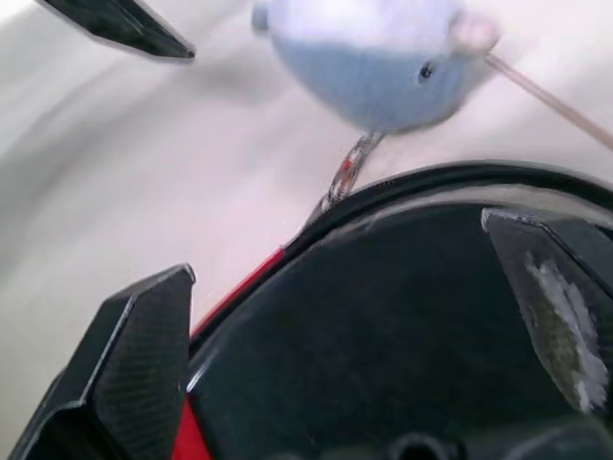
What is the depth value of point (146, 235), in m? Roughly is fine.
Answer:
0.21 meters
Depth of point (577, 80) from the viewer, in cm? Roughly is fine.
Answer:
21 centimeters
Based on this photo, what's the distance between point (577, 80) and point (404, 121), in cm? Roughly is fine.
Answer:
9 centimeters
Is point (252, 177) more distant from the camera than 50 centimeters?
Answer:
no
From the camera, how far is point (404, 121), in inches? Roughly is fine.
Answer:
8 inches
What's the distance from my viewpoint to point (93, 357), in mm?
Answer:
65 millimeters
